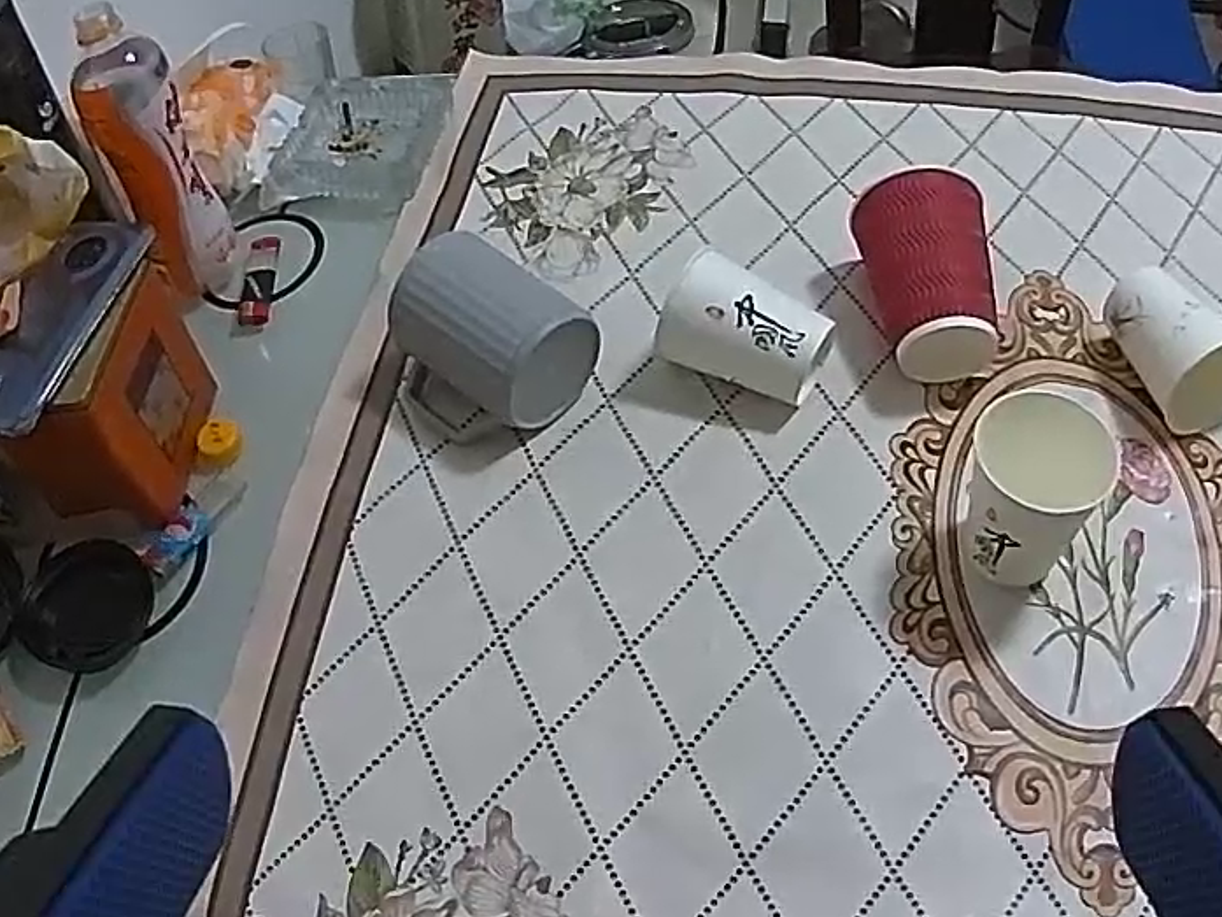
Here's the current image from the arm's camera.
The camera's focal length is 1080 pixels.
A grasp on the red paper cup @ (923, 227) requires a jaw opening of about 7.3 centimetres.
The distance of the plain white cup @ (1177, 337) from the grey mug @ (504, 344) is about 38.3 centimetres.
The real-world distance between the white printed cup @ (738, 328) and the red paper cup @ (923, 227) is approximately 12.9 centimetres.
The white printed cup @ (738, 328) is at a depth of 59.8 centimetres.
